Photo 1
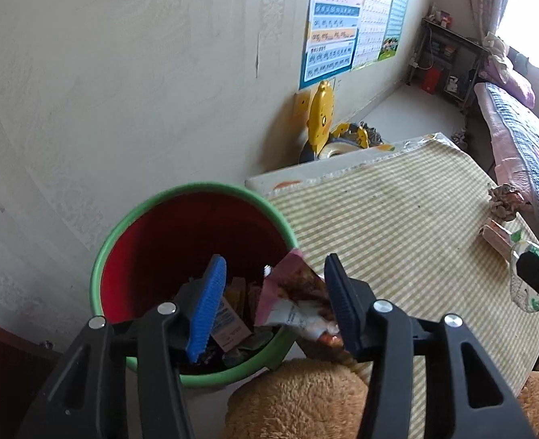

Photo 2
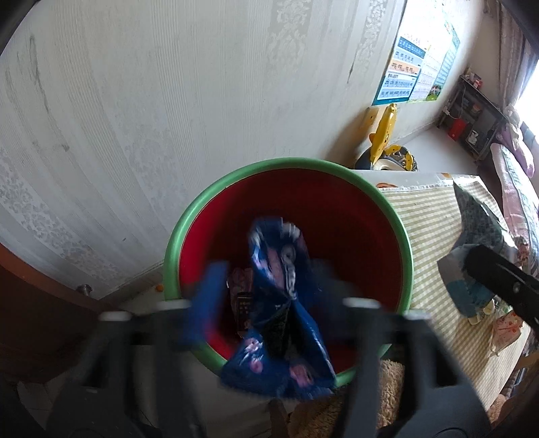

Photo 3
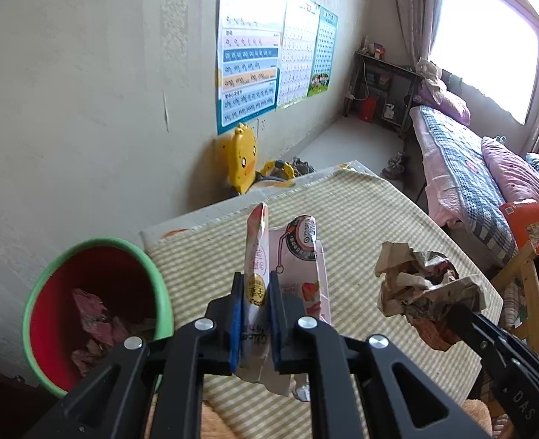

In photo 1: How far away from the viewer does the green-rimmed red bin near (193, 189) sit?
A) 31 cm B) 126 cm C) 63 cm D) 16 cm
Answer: A) 31 cm
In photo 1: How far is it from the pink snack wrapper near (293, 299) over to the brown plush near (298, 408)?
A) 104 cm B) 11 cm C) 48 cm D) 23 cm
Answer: B) 11 cm
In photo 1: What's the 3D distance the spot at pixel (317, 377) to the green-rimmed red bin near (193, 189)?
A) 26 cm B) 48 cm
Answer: A) 26 cm
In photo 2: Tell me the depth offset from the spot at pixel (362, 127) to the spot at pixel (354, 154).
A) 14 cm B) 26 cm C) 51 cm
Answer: A) 14 cm
